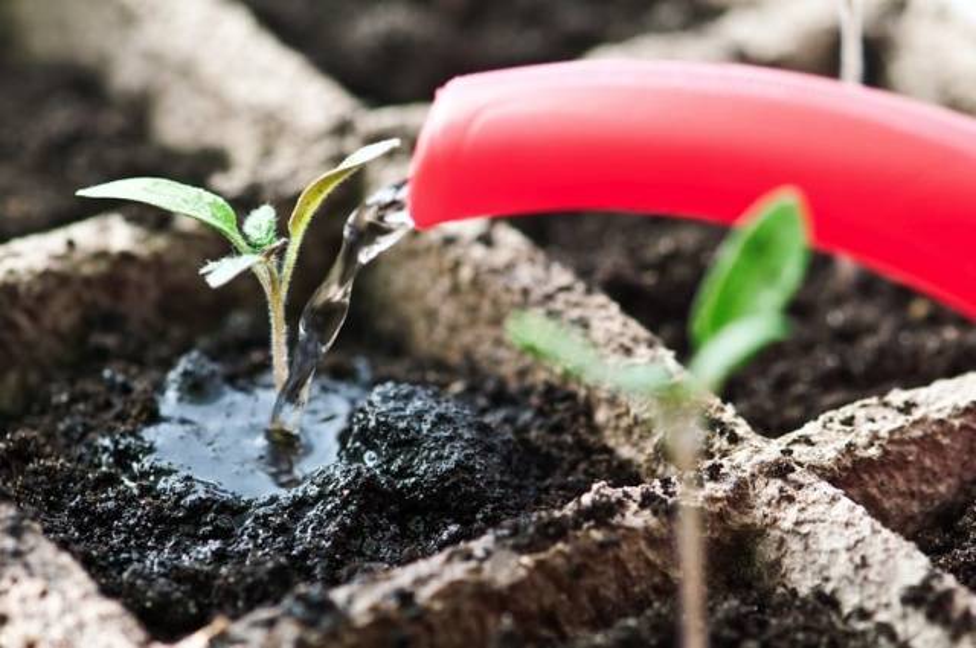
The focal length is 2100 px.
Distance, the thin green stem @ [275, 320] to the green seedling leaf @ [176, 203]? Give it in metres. My estimate is 0.026 m.
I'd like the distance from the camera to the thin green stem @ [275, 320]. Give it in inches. The camera is 12.3 in from the thin green stem @ [275, 320].
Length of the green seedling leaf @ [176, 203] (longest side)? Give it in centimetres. It measures roughly 2.3 cm.
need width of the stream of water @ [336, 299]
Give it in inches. Approximately 0.2 in.
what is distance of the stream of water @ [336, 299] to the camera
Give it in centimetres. 32.8 cm, roughly.
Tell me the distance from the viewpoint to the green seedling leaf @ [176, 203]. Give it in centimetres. Maybe 29.8 cm.
